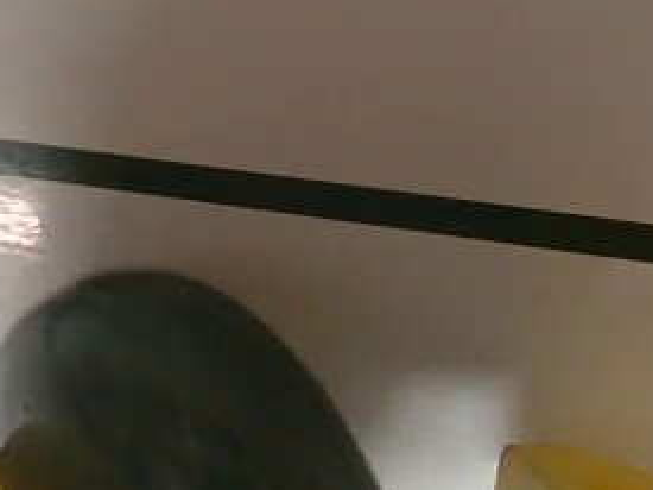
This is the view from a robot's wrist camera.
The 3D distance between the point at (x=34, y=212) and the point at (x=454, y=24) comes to 47 millimeters.
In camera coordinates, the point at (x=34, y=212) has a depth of 97 millimeters.
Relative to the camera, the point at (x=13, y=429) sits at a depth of 102 millimeters.
